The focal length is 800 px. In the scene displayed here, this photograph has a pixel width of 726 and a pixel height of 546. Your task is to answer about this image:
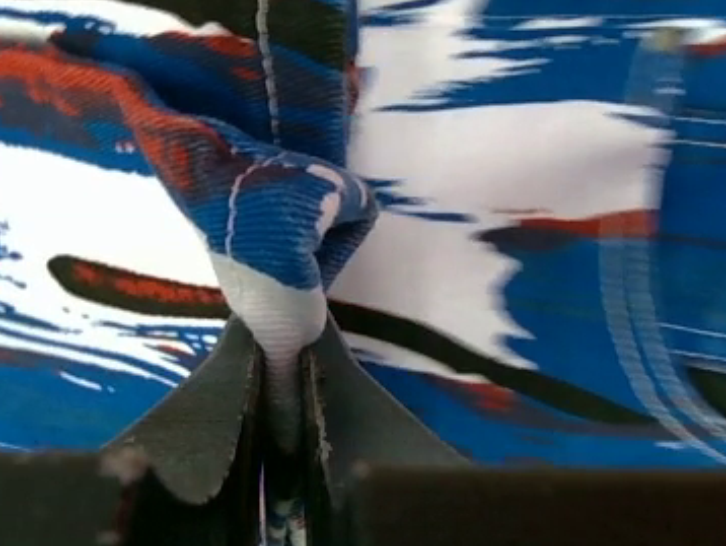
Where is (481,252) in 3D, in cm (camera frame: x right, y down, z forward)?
(3.0, -0.5, 20.5)

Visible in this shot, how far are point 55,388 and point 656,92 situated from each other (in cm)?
17.6

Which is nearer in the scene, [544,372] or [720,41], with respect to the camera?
[720,41]

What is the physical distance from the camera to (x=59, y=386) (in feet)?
0.722

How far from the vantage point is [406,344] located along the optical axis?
0.705 ft

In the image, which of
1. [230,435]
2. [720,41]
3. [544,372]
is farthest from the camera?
[544,372]

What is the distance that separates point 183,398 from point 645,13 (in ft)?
0.489

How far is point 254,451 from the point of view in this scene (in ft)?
0.254

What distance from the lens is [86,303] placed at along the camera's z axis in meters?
0.210

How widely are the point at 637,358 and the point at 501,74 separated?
0.258ft

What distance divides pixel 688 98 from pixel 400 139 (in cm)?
6.8

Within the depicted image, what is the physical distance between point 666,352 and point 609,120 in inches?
2.33

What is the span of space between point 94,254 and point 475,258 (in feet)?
0.326

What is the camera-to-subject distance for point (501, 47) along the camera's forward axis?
0.633 feet

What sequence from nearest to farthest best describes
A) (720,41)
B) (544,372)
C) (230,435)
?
(230,435)
(720,41)
(544,372)

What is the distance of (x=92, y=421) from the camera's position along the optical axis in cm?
22.1

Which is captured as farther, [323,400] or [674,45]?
[674,45]

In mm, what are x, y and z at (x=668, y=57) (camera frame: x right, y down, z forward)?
(71, -51, 189)

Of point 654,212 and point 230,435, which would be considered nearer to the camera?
point 230,435

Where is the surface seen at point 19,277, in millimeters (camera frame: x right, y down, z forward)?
(-94, 1, 211)

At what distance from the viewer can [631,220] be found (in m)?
0.198

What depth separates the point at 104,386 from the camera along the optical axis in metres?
0.216

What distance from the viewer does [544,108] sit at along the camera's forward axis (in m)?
0.195
